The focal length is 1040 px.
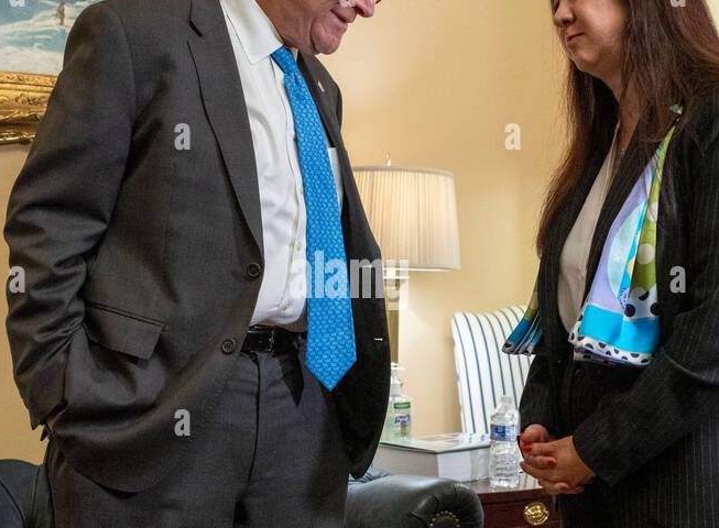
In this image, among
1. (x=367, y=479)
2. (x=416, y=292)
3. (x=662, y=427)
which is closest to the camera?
(x=662, y=427)

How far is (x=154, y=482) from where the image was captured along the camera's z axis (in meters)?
1.31

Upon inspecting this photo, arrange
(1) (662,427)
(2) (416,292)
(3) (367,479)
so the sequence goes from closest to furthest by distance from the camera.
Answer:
(1) (662,427), (3) (367,479), (2) (416,292)

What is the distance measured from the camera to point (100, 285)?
4.50 feet

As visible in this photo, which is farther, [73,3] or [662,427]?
[73,3]

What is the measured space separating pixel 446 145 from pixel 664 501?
2.58 meters

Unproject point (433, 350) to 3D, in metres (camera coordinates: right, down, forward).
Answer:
(0.27, 0.32, 3.74)

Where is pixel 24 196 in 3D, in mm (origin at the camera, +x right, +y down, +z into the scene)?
(-438, -88, 1359)

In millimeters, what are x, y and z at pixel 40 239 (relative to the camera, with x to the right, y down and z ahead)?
(-409, -31, 1326)

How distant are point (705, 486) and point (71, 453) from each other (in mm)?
821

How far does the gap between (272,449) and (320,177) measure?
1.34 ft

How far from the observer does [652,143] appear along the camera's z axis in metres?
1.46

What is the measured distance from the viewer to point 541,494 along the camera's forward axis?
2790 millimetres

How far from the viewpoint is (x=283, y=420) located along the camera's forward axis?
55.2 inches

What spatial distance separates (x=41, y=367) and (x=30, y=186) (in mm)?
240

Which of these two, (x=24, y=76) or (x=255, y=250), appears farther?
(x=24, y=76)

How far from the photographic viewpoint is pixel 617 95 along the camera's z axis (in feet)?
5.20

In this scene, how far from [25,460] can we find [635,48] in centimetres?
200

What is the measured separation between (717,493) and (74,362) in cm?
84

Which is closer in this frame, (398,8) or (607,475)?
(607,475)

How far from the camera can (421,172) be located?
320cm

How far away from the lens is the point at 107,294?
4.46 ft

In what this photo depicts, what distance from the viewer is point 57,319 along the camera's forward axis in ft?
4.33
